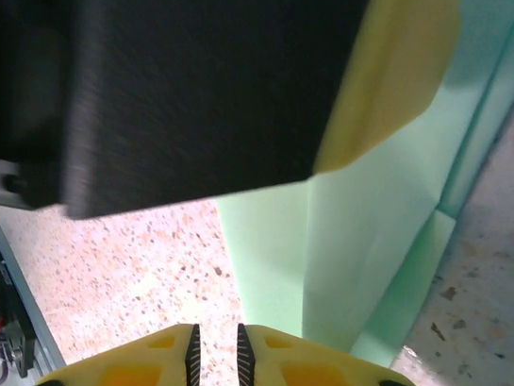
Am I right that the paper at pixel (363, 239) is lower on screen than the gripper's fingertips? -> No.
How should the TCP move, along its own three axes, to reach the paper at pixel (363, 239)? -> 1.5 inches to the right, 0.8 inches up and 0.7 inches forward to reach the paper at pixel (363, 239).
